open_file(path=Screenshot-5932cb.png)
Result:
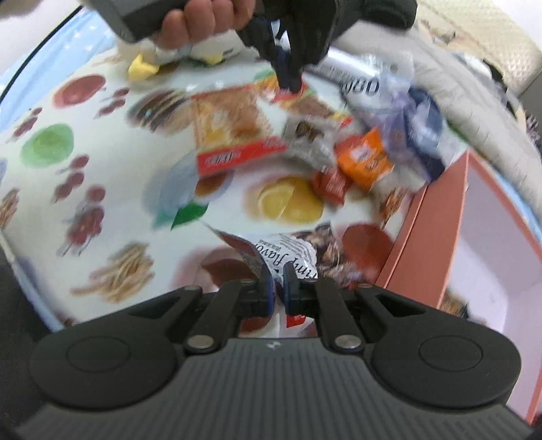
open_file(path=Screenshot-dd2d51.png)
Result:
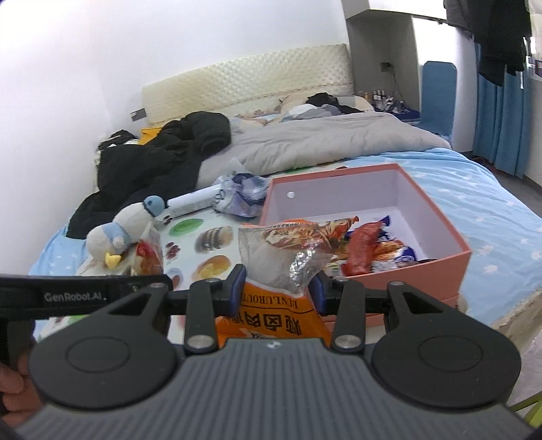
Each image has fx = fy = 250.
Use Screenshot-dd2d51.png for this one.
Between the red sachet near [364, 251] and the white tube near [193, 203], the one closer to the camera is the red sachet.
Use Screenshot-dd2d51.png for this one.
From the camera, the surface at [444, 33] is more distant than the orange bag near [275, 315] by 115 cm.
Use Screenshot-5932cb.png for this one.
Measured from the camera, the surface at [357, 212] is 30 cm away.
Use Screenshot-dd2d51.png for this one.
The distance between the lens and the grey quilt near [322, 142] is 89 cm.
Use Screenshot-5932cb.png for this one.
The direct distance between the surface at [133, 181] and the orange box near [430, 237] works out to 32 cm.
